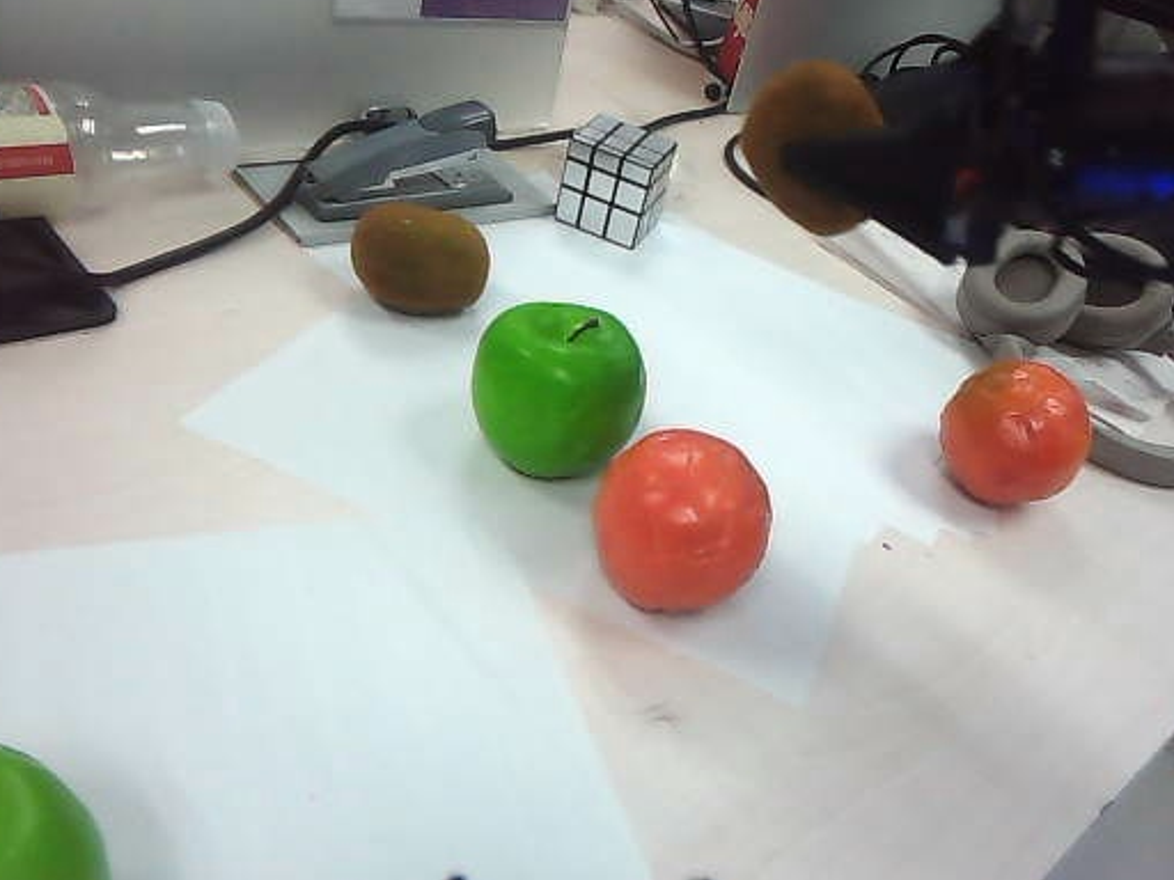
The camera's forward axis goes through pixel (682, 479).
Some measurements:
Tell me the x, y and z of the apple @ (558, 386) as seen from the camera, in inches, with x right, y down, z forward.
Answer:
(-2.1, -1.6, 17.7)
